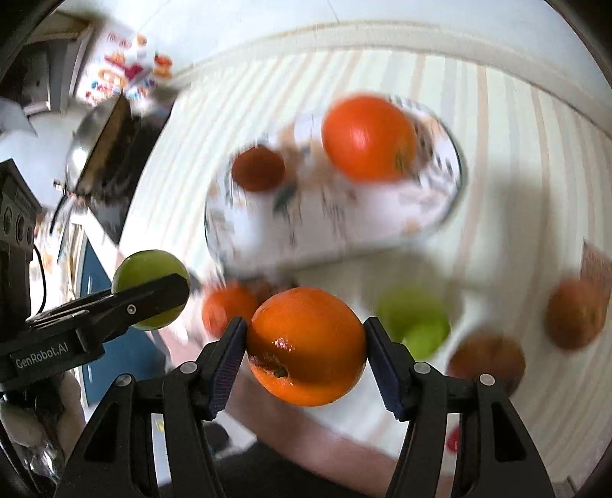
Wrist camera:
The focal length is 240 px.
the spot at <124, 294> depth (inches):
4
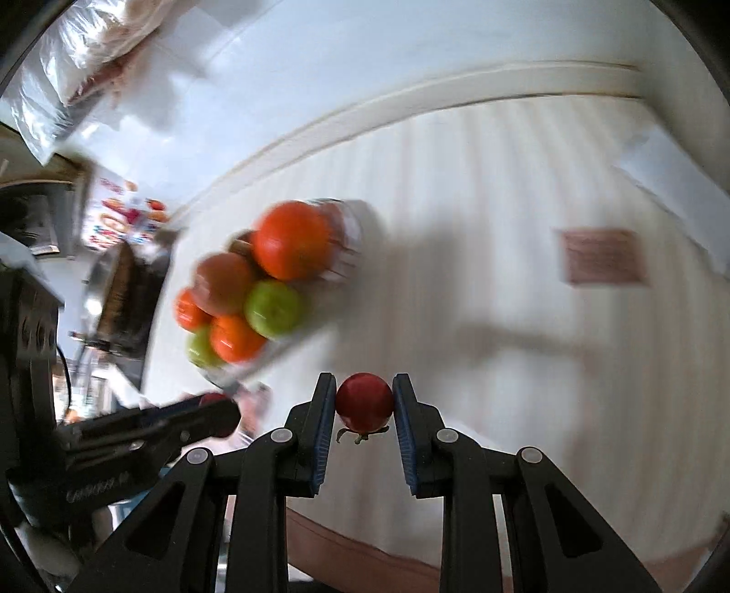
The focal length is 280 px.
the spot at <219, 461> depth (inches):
3
